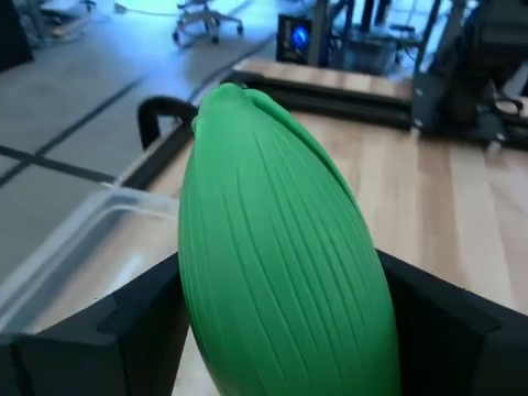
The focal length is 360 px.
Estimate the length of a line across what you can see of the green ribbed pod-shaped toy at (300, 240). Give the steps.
Actual size ~ 4.3 cm
Edges: (179, 251), (368, 234)
Size in the image = sqrt((368 - 179)**2 + (251 - 234)**2) = 190 px
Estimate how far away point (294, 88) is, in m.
0.623
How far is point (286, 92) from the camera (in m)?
0.620
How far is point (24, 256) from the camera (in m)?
1.434
